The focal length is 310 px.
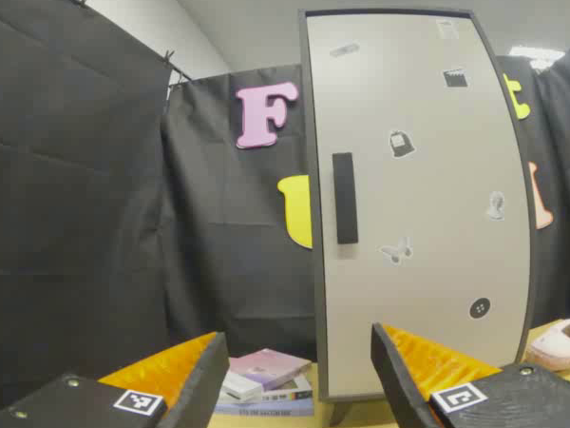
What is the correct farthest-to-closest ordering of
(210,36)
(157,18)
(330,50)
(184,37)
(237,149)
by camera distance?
(210,36) > (184,37) > (157,18) > (237,149) > (330,50)

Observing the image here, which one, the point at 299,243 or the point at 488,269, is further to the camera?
the point at 299,243

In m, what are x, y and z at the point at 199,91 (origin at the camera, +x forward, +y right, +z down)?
(1.317, -0.425, -0.660)

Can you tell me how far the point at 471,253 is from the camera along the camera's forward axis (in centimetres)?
41.2

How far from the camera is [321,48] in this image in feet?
1.67

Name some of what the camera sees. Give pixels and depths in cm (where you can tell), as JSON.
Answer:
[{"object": "pink slipper", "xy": [559, 345]}, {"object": "cabinet door", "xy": [433, 282], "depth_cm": 42.6}, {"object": "dark vertical handle", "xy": [345, 198], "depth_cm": 45.4}]

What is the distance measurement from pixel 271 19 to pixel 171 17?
38.73 inches

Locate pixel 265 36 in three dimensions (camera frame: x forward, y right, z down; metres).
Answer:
(2.575, -0.209, -2.020)

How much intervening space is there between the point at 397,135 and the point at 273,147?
792mm

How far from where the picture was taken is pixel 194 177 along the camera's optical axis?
120.1 centimetres

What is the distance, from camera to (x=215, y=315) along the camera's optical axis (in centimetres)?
107.3

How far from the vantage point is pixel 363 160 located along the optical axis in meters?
0.47

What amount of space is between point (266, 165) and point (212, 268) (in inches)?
19.85

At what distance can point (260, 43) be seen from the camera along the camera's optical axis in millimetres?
2698

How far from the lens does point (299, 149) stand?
117.8 centimetres

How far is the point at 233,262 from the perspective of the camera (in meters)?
1.10

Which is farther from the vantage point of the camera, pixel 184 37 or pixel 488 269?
pixel 184 37

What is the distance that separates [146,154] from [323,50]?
94.6 centimetres
